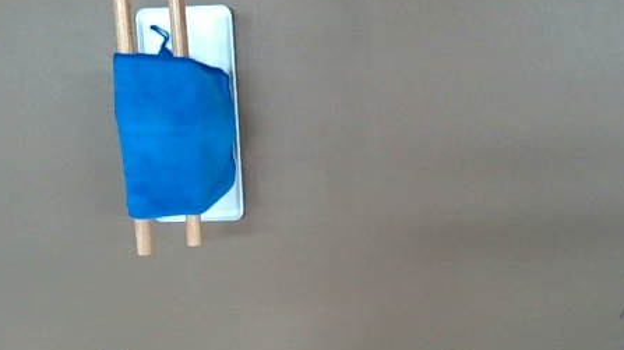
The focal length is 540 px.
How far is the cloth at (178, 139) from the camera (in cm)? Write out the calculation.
Real size ≈ 15.5 cm
Edges: (166, 49), (188, 213)
Apparent size = √((188 − 166)² + (213 − 49)²) = 165 px
Distance = focal length × real size ÷ apparent size = 540 × 15.5 ÷ 165 = 50.7 cm
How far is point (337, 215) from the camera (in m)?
0.635
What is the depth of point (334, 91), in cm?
60.9
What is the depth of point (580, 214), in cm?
62.1
